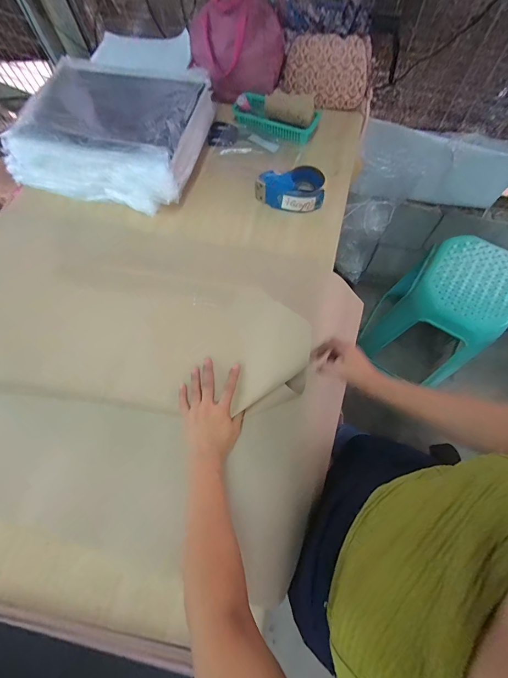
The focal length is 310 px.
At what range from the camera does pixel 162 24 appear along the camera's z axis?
2.994 feet

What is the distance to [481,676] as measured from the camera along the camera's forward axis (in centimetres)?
16.5

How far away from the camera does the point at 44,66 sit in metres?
1.139

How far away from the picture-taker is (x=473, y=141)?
0.998 m

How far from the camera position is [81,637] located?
43.6cm

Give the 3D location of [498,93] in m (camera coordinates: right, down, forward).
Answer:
(0.804, -0.804, 1.021)

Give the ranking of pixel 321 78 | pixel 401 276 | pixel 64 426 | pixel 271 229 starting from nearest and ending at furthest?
pixel 64 426, pixel 271 229, pixel 321 78, pixel 401 276

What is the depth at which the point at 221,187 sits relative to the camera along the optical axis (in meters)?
0.816

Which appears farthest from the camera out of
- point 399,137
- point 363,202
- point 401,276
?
point 401,276

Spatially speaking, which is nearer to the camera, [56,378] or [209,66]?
[56,378]

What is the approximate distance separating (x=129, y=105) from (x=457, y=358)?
1.207 metres

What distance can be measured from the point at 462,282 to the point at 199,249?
33.71 inches

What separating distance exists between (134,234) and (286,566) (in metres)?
0.762

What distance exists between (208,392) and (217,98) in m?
0.911

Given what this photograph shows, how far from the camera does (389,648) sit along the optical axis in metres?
0.187

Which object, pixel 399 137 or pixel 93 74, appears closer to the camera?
pixel 93 74

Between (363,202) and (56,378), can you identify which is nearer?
(56,378)

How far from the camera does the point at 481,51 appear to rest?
0.911 metres

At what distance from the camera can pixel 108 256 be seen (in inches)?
27.23

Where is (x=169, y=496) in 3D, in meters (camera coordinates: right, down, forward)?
(-0.191, 0.354, 0.698)

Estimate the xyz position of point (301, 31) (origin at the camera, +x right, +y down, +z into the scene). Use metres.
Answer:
(0.120, -0.773, 0.782)

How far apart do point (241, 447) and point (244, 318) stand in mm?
237

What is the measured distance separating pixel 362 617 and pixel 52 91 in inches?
43.70
